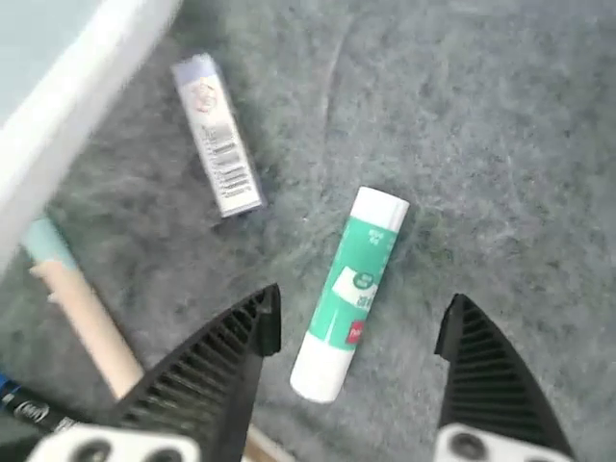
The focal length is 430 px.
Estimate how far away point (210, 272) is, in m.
0.187
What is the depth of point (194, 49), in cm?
19.2
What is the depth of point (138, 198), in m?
0.189
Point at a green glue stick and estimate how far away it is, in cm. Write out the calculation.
Pixel: (353, 275)
Endpoints: (308, 400), (385, 192)
Span in the image = sqrt((385 - 308)^2 + (400 - 192)^2) = 222 px
Real span ≈ 8.9 cm
Depth = focal length * real span / span in the image = 430 * 8.9 / 222 = 17.2 cm
